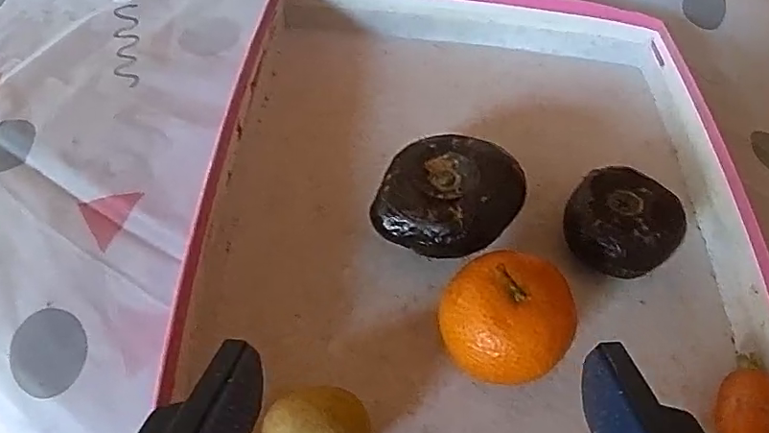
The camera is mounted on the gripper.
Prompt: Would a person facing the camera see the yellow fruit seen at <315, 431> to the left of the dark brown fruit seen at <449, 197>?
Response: No.

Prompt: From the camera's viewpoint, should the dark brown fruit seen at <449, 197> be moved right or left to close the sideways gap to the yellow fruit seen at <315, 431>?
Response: Left.

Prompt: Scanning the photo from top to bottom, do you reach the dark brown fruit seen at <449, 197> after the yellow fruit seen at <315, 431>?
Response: No.

